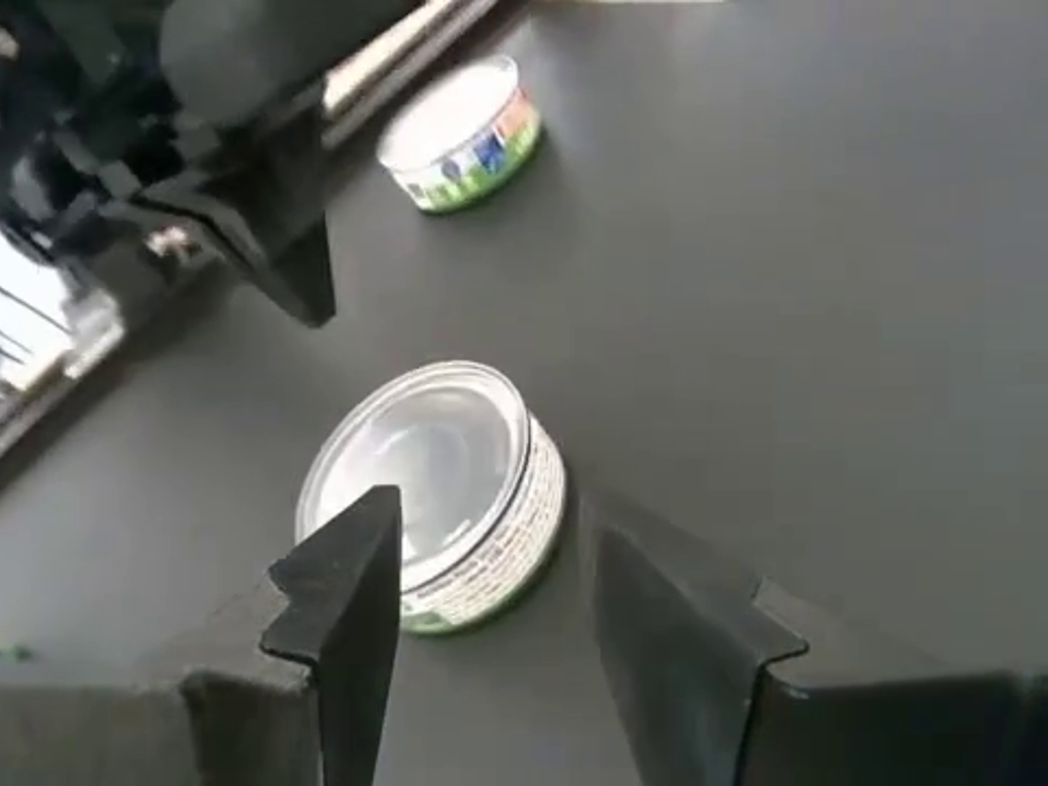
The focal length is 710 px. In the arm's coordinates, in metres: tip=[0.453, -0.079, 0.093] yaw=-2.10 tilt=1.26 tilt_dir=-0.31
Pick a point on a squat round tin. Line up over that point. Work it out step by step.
Squat round tin: pixel (442, 437)
Going straight down, the gripper lands at: (701, 735)
Offset right in the picture: about -0.041 m
Offset up in the picture: about 0.082 m
Picture right, in the arm's axes = (cos(yaw), sin(yaw)) = (cos(-2.10), sin(-2.10)) = (-0.505, -0.863)
Picture up, in the arm's axes = (-sin(yaw), cos(yaw)) = (0.863, -0.505)
Move = offset right * picture right + offset up * picture up = -0.041 * (-0.505, -0.863) + 0.082 * (0.863, -0.505) = (0.091, -0.006) m
Target = tip + move = (0.453, -0.079) + (0.091, -0.006) = (0.544, -0.085) m
Length of the move = sqrt(0.091^2 + (-0.006)^2) = 0.091 m
Lined up before moving (within 0.02 m)? 0.091 >= 0.02, so no
